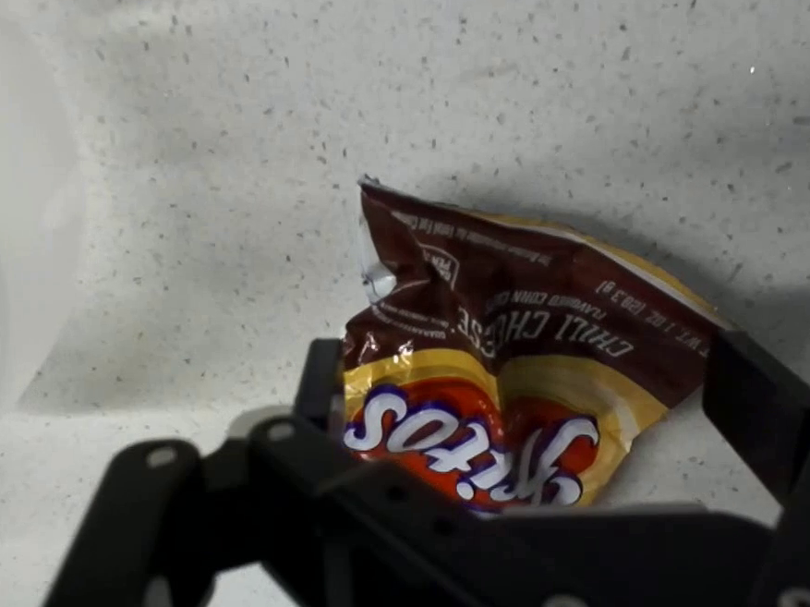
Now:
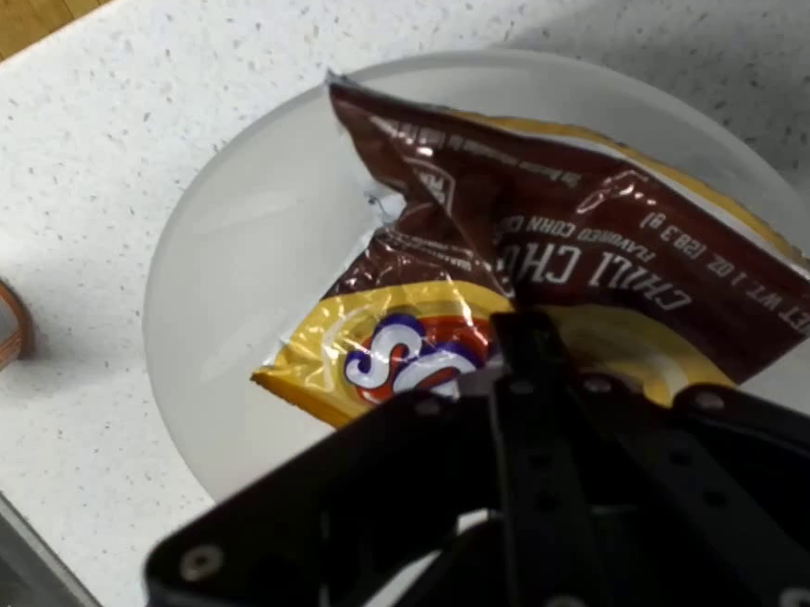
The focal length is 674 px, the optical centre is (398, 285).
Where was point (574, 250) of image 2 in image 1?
moved
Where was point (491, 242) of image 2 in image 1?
moved
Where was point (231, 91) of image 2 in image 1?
out of view
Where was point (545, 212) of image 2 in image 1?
moved
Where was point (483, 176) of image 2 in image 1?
moved
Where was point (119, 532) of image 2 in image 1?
out of view
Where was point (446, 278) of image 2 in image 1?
moved
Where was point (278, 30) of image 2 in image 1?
out of view
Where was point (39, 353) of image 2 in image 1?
out of view
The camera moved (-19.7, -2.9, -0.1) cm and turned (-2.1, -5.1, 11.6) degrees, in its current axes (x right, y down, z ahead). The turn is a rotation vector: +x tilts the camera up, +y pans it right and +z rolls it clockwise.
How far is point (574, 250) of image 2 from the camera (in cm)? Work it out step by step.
In image 1: it moved, so can't triangulate
Depth ≈ 14.9 cm
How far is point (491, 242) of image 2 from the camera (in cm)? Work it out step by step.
In image 1: it moved, so can't triangulate
Depth ≈ 14.8 cm
